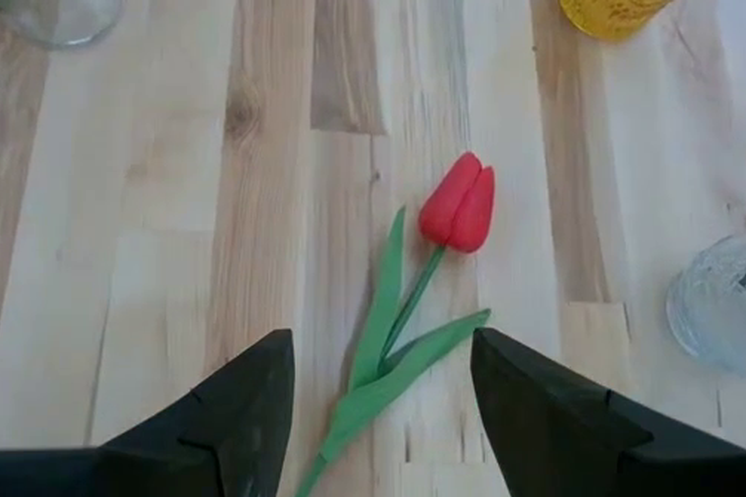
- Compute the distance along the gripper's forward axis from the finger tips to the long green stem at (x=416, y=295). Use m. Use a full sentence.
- The along-axis distance from the fingertips to the long green stem at (x=416, y=295) works out to 0.117 m.
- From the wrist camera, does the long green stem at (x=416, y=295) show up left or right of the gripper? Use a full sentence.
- To grasp the long green stem at (x=416, y=295), the jaws have to slide right.
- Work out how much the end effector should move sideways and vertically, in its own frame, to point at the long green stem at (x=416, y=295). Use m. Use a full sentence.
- The sideways and vertical offset from the gripper's axis to the long green stem at (x=416, y=295) is 0.026 m to the right and 0.038 m down.
